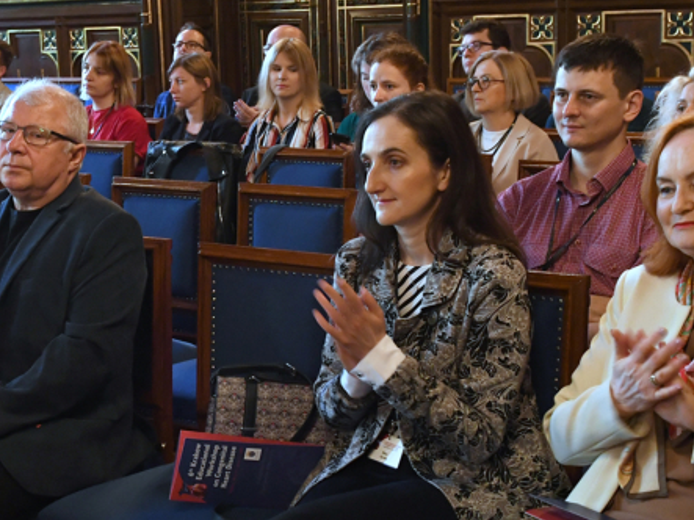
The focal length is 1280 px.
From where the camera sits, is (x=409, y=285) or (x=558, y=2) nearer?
(x=409, y=285)

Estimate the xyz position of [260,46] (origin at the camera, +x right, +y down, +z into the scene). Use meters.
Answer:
(-0.63, -1.56, 9.37)

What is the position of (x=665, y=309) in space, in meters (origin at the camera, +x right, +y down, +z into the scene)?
(0.53, 0.08, 2.19)

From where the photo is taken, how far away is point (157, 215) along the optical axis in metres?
3.65

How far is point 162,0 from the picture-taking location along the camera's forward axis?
9.08 metres

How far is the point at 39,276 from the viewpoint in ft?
8.90

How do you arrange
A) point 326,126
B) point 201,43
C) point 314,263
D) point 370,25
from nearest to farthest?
point 314,263
point 326,126
point 201,43
point 370,25

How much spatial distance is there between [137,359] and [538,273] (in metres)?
0.97

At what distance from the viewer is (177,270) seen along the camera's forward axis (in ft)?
12.0

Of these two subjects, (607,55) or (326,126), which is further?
(326,126)

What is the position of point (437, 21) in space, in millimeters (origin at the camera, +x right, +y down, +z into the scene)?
(554, -1480, 8055)

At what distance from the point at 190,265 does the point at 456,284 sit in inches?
58.5

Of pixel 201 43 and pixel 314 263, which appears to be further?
pixel 201 43

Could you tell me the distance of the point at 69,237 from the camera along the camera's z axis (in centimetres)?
272

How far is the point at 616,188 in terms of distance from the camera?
2.94 meters

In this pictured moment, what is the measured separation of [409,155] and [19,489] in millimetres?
1031

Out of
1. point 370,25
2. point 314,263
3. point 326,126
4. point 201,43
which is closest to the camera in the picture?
point 314,263

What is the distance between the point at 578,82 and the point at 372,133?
839 millimetres

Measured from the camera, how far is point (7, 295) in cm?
275

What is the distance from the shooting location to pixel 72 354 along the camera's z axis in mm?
2584

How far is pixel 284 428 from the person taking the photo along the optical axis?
2.37 meters

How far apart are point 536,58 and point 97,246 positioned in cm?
550
